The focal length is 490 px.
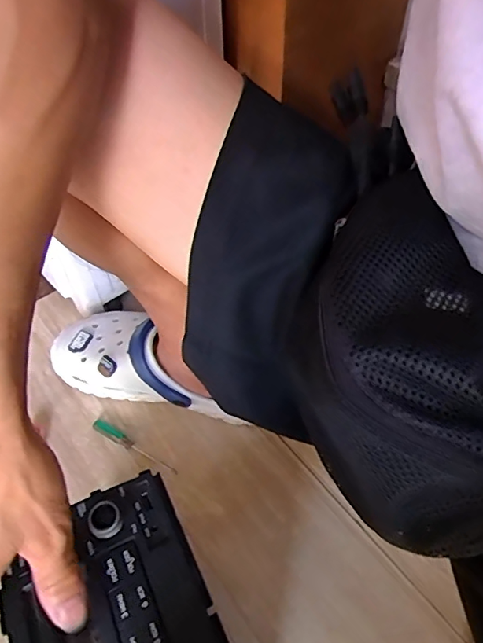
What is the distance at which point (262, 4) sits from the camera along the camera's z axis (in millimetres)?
483

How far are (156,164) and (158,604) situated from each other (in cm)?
27.4

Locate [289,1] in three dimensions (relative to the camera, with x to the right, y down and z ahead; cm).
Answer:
(4.6, -30.2, 46.5)

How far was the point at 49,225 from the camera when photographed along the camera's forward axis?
10.17 inches

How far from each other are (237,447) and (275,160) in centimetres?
35.4

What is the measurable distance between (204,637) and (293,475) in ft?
0.851

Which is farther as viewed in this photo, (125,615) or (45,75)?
(125,615)

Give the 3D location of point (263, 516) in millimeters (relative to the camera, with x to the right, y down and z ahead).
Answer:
(23, 204, 517)

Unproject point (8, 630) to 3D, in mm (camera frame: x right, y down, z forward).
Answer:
(-148, 196, 313)

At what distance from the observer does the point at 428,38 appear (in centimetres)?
21.9

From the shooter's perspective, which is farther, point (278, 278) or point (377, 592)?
point (377, 592)

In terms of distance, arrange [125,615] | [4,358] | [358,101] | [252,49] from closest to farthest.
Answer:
1. [4,358]
2. [125,615]
3. [358,101]
4. [252,49]

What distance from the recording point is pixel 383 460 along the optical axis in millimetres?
241

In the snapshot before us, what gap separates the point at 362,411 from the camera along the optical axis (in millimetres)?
236

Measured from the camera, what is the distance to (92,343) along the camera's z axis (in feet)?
1.897

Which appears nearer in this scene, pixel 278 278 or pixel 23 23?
pixel 23 23

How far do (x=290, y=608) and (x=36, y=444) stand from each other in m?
0.329

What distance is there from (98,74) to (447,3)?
0.167 metres

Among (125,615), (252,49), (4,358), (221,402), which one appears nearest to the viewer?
(4,358)

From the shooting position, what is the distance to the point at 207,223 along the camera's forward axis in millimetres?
326

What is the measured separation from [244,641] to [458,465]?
0.330m

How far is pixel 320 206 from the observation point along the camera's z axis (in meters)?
0.325

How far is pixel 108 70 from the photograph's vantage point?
0.259 meters
